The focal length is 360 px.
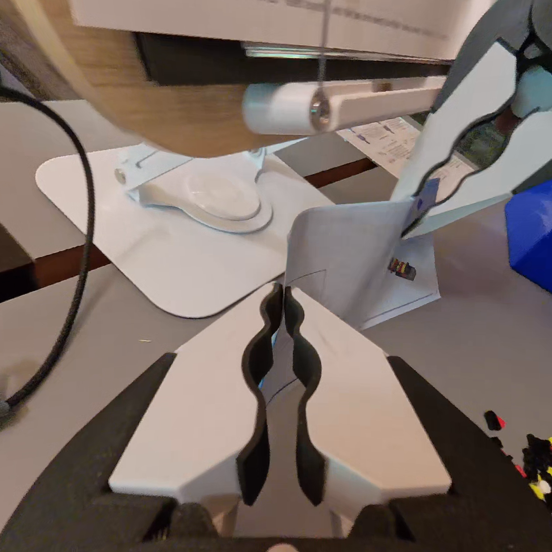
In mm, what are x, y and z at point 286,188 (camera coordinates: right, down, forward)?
(12, -81, 367)

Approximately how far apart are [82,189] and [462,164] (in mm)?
594

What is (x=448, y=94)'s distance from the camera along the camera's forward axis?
208 millimetres

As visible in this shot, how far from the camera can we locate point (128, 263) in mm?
235

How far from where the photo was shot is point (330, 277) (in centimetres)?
17.8

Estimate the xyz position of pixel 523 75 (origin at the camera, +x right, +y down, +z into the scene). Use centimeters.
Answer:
(13.6, -10.7, 20.7)

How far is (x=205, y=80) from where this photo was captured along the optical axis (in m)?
0.102

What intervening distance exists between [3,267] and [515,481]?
0.810ft

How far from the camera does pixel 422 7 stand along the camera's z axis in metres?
0.189

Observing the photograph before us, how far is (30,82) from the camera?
1.578m

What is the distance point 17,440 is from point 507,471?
0.596 feet

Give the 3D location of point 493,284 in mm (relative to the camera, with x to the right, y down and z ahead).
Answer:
(244, 13, 394)

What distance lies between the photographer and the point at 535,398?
0.287 meters

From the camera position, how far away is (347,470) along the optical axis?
6.2 cm

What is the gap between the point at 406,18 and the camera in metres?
0.179
